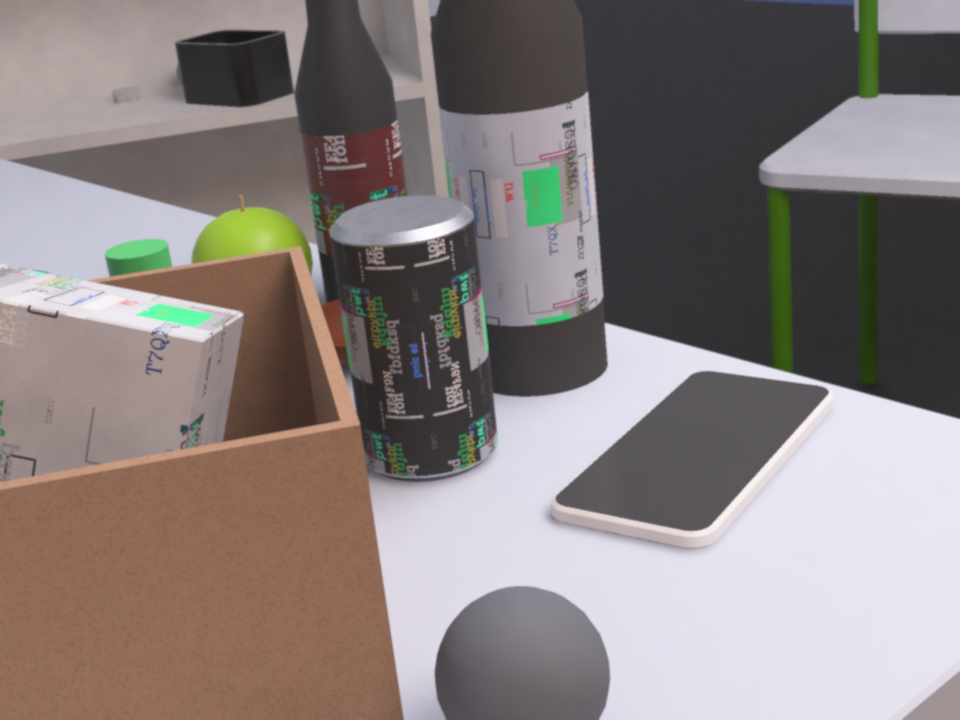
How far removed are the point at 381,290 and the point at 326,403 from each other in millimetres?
118

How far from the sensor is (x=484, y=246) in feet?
2.357

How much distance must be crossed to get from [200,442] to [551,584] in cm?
15.9

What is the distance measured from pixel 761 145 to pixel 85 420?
3.403 meters

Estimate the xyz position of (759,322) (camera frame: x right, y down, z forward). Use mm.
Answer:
(504, -68, 2560)

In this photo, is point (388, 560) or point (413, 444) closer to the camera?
point (388, 560)

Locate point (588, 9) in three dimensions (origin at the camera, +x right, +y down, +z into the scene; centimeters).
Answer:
(46.8, -151.0, 611.6)

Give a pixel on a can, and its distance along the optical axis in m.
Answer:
[416, 336], 0.633 m

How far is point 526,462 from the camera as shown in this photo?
0.672 m

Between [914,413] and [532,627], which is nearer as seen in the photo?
[532,627]

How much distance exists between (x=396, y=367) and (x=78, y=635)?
9.05 inches

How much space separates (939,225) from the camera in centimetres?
295.8

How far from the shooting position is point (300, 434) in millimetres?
436

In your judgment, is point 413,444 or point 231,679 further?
point 413,444

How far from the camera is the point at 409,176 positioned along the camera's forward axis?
198.9 cm

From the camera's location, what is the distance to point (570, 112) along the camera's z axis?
0.698 metres

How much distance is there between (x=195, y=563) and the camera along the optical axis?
443 mm

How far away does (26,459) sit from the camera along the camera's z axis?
47.1 centimetres
